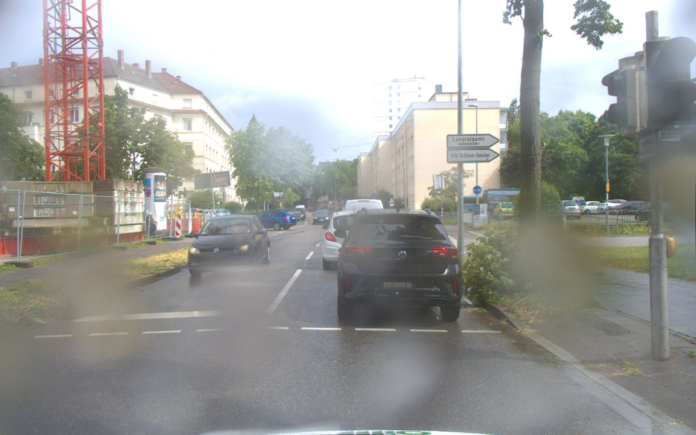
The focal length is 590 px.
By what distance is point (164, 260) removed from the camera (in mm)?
17255

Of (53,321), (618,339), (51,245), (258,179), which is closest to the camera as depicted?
(618,339)

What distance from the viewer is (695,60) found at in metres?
5.40

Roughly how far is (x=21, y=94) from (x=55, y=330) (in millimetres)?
73625

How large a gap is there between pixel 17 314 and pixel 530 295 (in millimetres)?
7707

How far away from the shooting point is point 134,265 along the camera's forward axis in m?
15.4

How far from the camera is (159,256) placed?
64.1 feet

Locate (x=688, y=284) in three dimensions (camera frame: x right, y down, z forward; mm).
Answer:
(5852, 1172, 10223)

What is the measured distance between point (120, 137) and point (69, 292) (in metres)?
29.3

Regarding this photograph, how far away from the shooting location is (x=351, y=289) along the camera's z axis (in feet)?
26.2

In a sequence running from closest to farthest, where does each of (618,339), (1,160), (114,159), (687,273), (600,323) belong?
(618,339) → (600,323) → (687,273) → (114,159) → (1,160)

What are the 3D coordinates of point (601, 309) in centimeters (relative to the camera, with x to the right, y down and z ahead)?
(350, 128, 828)

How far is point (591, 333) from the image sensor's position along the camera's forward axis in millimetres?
6980

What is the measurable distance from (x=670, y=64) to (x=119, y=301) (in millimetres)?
9518

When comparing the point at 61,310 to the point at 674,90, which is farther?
the point at 61,310

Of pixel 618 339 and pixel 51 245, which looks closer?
pixel 618 339

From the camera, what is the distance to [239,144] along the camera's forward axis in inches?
2584

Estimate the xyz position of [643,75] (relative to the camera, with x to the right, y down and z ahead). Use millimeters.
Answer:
(2900, -1321, 5863)

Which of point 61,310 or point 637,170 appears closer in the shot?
point 61,310

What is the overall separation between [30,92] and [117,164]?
41.2m

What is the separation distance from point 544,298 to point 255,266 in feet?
25.8

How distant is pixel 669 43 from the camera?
5469 millimetres

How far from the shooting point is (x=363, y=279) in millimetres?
7923
